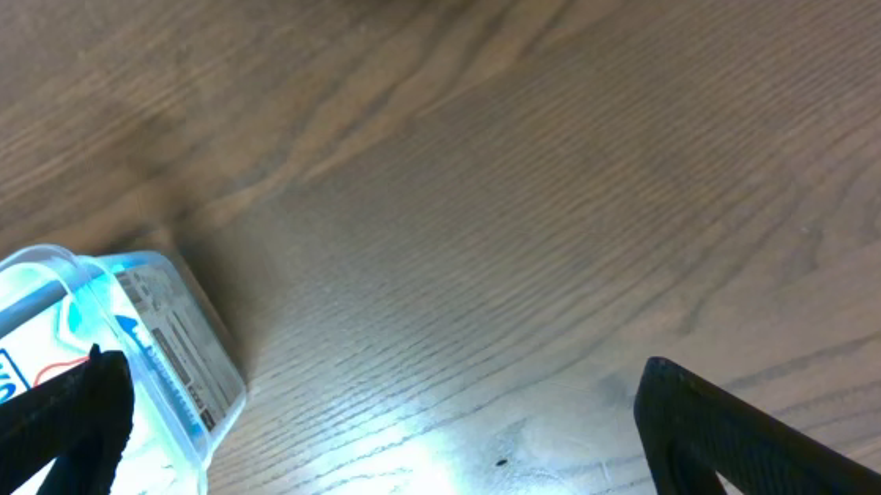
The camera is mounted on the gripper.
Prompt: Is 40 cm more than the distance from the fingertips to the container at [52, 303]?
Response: Yes

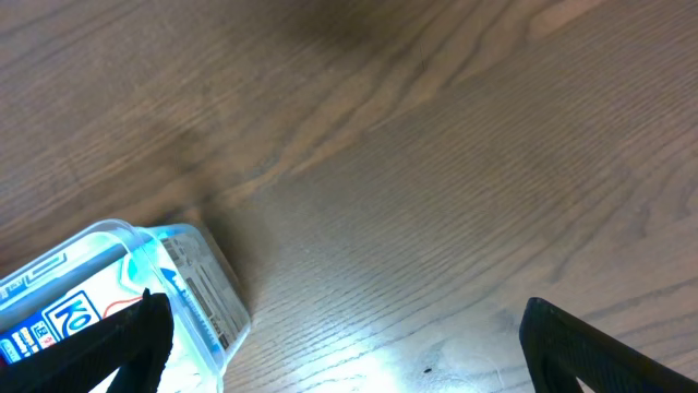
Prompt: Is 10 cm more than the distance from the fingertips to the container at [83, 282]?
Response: No

